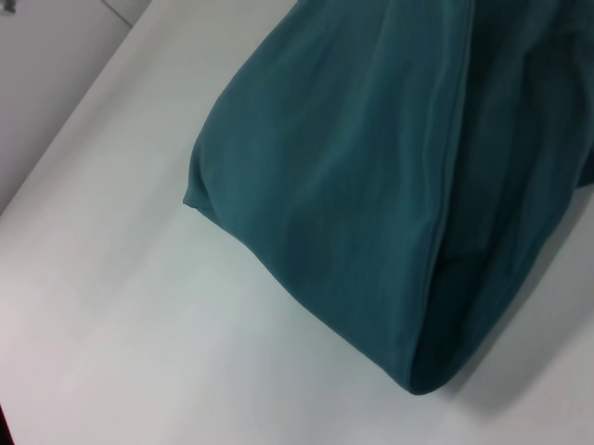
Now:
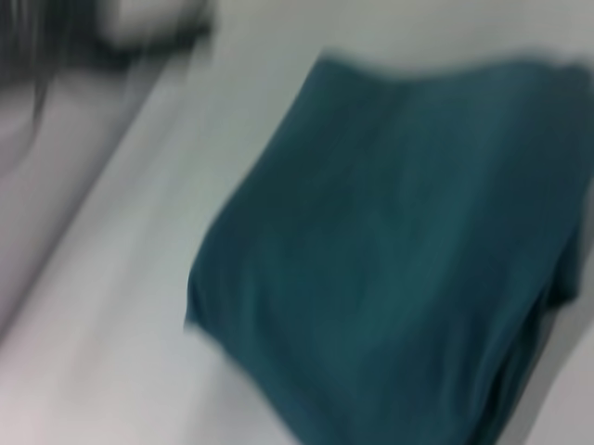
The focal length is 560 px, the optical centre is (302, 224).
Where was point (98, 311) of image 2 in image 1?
[96, 193]
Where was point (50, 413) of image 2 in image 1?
[41, 289]
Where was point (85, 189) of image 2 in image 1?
[91, 76]
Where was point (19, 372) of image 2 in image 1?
[13, 251]
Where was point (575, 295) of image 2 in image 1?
out of view
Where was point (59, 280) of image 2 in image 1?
[58, 164]
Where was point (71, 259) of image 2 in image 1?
[72, 144]
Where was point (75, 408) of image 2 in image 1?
[67, 285]
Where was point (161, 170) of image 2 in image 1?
[170, 55]
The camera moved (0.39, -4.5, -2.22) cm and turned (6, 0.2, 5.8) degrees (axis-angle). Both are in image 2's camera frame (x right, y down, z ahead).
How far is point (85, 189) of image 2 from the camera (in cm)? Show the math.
Match in image 1: (91, 76)
Lens distortion: small
Corrected for the turn = (91, 76) rotated by (-6, -0.2, -5.8) degrees = (82, 159)
Parallax in y = 159 - 189 = -30 px
Pixels from centre = 159 - 224 = -65 px
Depth = (focal length * move down - pixels from centre * move ahead) / parallax = (560 * (-4.5) - (-65) * (-2.22)) / (-30) = (-2520 - 144.3) / (-30) = -2664.3 / (-30) = 88.8 cm
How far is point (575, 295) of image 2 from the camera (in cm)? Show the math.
Match in image 1: out of view, so can't triangulate
Estimated depth: about 27.8 cm
